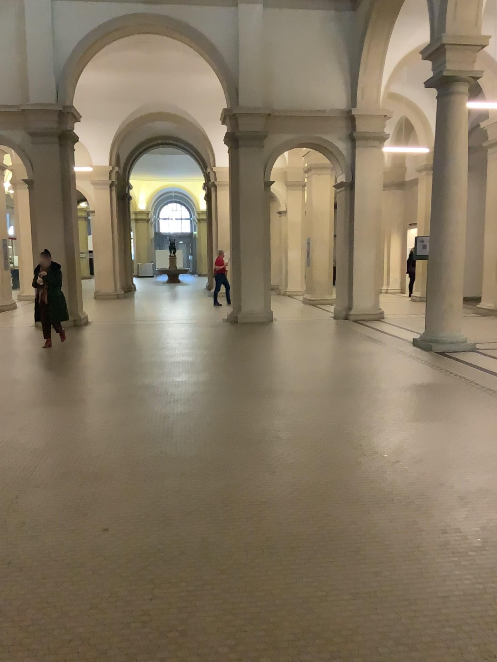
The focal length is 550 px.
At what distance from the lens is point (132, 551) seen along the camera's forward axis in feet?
9.47

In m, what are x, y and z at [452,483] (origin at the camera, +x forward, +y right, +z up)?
(3.70, 1.38, -1.08)

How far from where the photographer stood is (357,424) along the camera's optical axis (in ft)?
16.1

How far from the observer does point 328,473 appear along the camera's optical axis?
389cm

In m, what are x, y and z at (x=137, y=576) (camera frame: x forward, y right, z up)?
(2.66, -0.53, -1.23)

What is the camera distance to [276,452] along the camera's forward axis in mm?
4289

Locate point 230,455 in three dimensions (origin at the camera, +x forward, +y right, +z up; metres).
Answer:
(4.24, -0.13, -1.01)

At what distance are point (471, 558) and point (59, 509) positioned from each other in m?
2.36

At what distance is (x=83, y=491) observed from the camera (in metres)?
3.61

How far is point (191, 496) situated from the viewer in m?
3.52

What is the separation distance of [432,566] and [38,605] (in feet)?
6.16

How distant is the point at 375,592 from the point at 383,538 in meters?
0.51

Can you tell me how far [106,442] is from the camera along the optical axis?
4.51m

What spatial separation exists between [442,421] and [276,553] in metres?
2.63

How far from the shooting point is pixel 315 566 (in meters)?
2.74

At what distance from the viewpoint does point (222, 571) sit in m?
2.70
